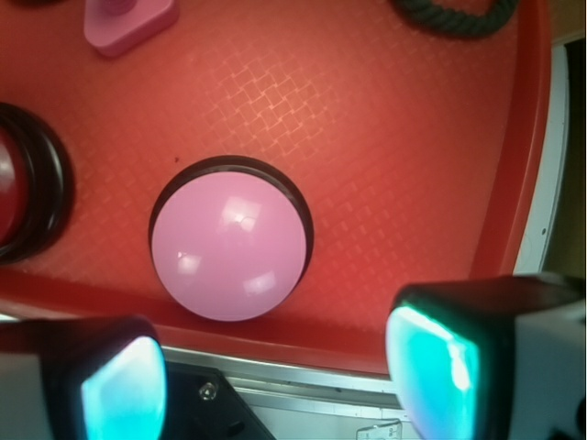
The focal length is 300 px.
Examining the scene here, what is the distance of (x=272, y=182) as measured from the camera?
0.463 feet

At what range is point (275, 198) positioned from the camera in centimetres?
13.8

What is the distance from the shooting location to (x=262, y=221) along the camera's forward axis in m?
0.137

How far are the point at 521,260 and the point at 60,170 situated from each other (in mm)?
288

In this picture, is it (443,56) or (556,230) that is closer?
(443,56)

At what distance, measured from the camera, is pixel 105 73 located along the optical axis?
0.504 ft

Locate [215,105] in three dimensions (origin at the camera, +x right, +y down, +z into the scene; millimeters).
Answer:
(-34, -64, 161)

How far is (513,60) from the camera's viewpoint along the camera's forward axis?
17.7 centimetres

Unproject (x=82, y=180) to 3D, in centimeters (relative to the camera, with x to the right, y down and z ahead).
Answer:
(-10.7, -2.4, 16.0)

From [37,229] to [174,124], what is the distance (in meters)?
0.088

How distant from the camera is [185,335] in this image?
0.164 m

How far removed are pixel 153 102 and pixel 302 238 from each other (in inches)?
4.21

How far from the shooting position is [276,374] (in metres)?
0.171

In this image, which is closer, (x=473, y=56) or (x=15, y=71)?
(x=15, y=71)

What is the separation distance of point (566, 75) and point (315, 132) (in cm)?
19.1

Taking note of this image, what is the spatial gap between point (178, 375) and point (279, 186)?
113 millimetres

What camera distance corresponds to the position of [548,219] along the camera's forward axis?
0.643 feet

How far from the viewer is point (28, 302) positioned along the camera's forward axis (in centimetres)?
15.1

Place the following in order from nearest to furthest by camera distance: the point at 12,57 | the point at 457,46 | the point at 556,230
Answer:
1. the point at 12,57
2. the point at 457,46
3. the point at 556,230

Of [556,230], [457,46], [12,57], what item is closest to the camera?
[12,57]

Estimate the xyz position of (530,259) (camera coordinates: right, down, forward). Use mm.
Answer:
(175, 25, 198)

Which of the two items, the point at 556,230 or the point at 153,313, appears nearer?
the point at 153,313

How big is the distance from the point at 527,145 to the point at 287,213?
6.16 inches
